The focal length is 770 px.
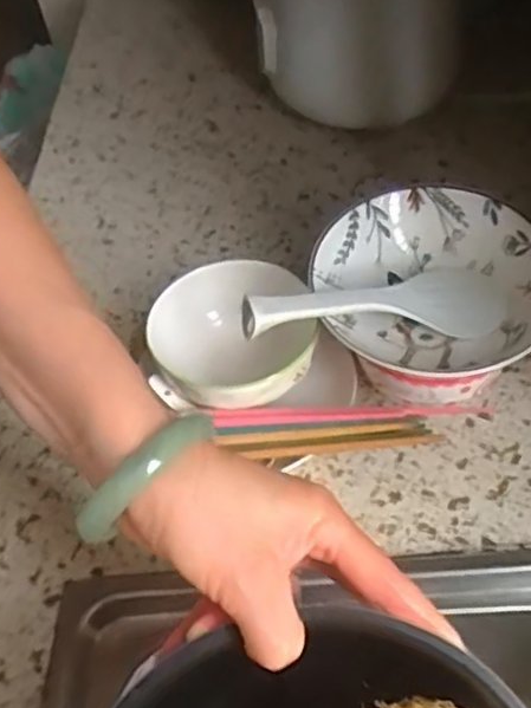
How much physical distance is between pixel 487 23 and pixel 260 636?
880 mm

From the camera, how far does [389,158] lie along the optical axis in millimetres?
773

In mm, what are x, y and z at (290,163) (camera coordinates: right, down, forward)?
(28, -193, 793)

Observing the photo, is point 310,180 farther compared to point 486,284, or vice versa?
point 310,180

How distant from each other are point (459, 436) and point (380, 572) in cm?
27.4

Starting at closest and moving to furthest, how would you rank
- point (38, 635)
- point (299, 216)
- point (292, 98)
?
1. point (38, 635)
2. point (299, 216)
3. point (292, 98)

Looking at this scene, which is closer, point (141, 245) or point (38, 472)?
point (38, 472)

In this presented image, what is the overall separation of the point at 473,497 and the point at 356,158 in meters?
0.40

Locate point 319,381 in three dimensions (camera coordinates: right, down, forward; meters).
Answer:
(0.043, 0.021, 0.586)

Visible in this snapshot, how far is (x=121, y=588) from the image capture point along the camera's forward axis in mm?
520

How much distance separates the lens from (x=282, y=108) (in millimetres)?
859

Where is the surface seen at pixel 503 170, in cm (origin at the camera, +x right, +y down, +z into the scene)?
(24.1, -18.5, 76.4)

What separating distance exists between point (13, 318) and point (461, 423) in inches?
14.04

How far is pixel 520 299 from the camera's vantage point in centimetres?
54.6

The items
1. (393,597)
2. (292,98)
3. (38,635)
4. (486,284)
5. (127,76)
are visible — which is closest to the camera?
(393,597)

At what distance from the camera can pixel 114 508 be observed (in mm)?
295

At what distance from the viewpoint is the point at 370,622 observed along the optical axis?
1.025ft

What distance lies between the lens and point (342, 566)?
31.2 centimetres

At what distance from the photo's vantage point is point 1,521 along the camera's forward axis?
565mm

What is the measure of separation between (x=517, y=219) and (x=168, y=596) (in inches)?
14.20

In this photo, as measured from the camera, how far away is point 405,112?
80.3cm

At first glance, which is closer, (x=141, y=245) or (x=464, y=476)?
(x=464, y=476)

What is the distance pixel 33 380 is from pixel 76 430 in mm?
30
